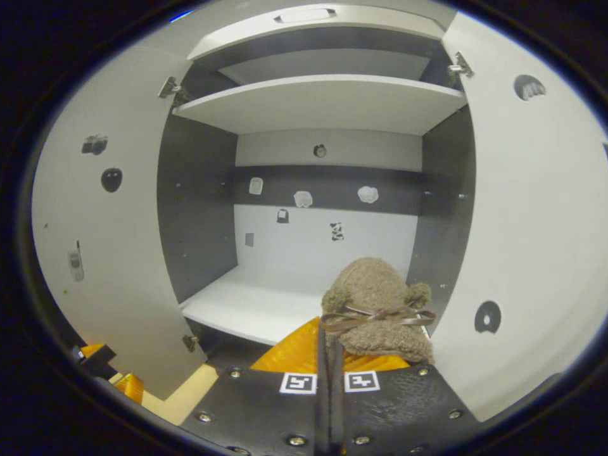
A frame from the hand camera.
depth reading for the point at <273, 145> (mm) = 494
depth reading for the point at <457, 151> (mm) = 209
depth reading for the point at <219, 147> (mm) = 446
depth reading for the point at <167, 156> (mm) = 292
